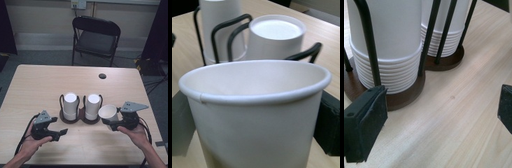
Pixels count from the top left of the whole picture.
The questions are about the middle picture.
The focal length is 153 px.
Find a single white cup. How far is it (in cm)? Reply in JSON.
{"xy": [256, 112], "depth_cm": 4.9}
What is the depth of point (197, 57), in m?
0.360
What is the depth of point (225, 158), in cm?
6.3
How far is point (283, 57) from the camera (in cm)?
14.3
